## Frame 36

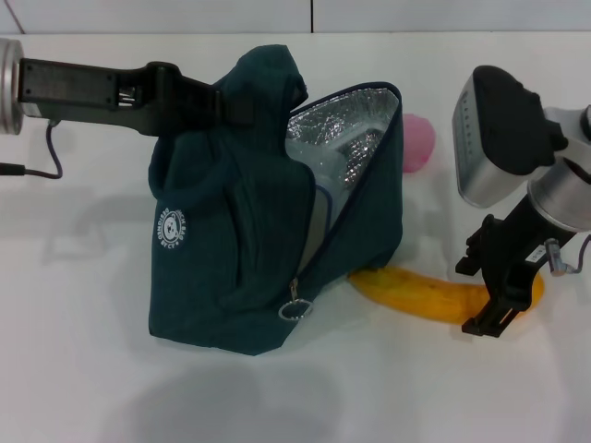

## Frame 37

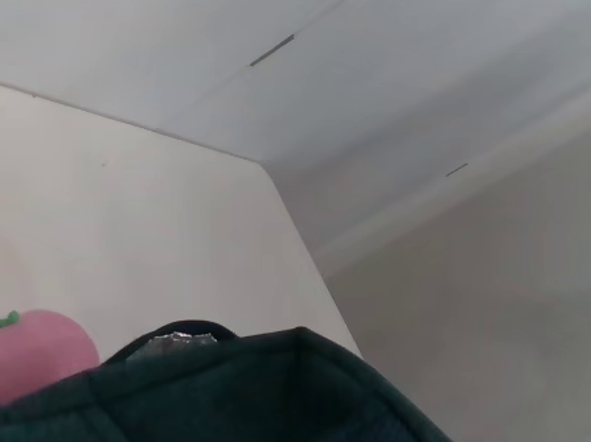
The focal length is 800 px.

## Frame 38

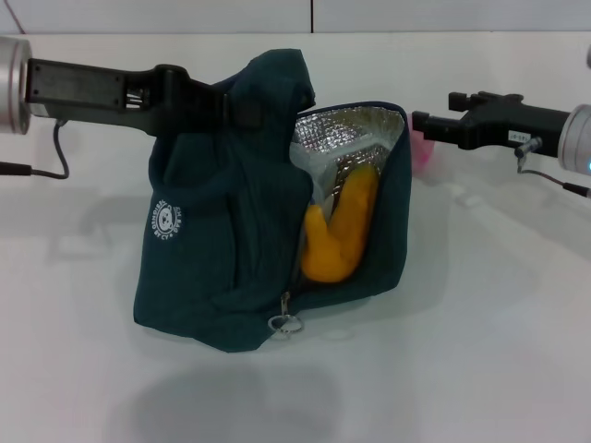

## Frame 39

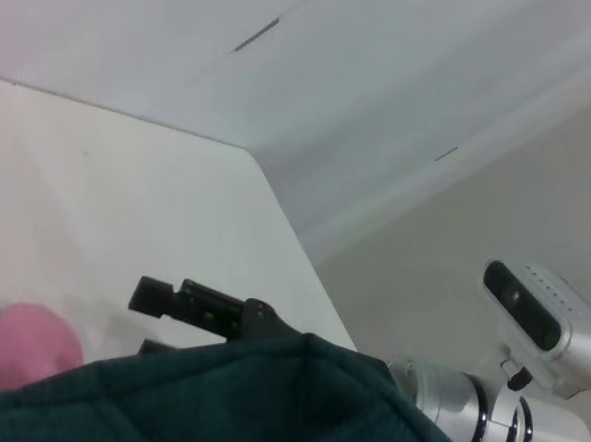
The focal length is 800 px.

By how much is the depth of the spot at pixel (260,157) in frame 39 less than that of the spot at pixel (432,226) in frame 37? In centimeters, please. 62.6 centimetres
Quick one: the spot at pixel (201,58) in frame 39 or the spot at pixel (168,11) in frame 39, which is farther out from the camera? the spot at pixel (201,58) in frame 39
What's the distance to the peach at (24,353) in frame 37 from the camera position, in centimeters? ~37.3 centimetres
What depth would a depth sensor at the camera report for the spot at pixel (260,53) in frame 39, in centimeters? ~66.7 centimetres
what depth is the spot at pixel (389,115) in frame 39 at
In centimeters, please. ~96.0 centimetres
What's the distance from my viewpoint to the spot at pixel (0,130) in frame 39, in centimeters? ~50.7 centimetres
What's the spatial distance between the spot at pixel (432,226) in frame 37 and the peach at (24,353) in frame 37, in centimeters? ~122.3 centimetres
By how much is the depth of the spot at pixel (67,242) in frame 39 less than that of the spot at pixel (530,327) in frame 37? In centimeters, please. 99.3 centimetres
